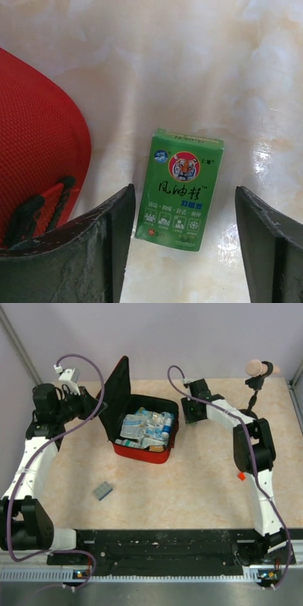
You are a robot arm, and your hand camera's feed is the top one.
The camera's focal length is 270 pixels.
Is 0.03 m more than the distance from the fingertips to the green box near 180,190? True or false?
True.

